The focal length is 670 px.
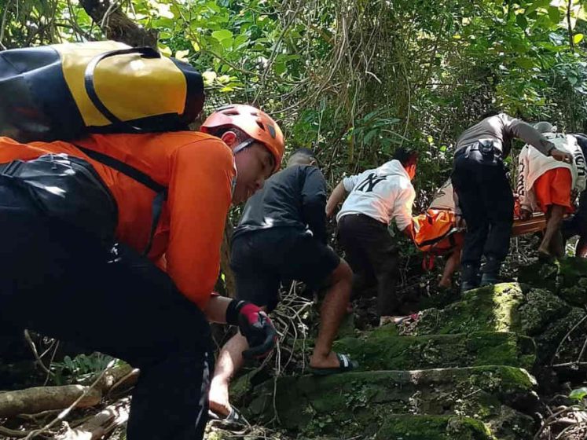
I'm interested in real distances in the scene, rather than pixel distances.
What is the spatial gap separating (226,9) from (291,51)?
2.08 m

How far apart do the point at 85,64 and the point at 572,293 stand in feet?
13.4

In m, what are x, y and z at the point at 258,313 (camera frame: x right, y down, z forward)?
(-0.12, 0.31, 2.24)

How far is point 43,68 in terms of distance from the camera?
73.3 inches

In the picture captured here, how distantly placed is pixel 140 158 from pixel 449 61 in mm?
5742

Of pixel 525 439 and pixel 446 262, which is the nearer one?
pixel 525 439

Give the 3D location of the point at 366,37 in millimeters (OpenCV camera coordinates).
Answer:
(606, -1515, 5553)

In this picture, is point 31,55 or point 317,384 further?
point 317,384

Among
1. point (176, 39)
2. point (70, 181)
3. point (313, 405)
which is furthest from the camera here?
point (176, 39)

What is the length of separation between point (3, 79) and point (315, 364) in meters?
2.49

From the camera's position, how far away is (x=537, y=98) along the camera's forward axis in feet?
26.3

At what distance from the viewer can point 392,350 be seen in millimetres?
3945

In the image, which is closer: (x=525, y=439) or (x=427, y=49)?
(x=525, y=439)

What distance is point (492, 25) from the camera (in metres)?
6.59

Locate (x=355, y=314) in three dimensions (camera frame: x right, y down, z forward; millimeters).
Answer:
(575, 878, 6208)

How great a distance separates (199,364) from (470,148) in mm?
4178

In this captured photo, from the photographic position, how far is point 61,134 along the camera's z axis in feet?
6.32

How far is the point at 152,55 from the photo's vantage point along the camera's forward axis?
198 cm

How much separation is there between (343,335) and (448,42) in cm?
327

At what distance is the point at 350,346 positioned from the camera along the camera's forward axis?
4217mm

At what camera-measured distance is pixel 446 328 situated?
4543mm

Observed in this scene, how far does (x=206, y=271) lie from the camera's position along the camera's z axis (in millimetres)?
2000

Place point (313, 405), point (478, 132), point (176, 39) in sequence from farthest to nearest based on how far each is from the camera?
point (176, 39) > point (478, 132) > point (313, 405)
